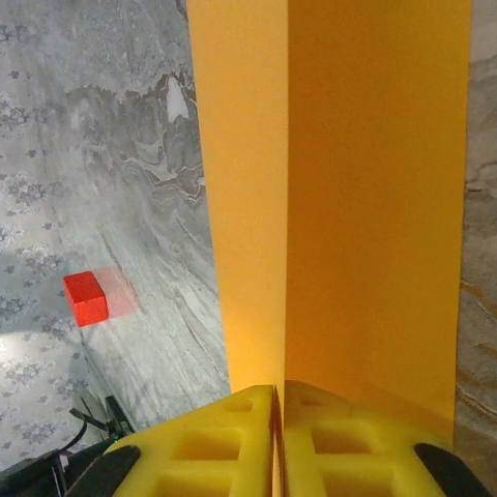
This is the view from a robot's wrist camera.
[request] Could you estimate how far the small red block @ [83, 292] is from the camera?
A: 40.7 cm
B: 4.4 cm
C: 19.4 cm
D: 9.2 cm
[reply] A
[request] hmm, the small red block @ [83, 292]... left of my hand or right?
A: left
B: right
[reply] A
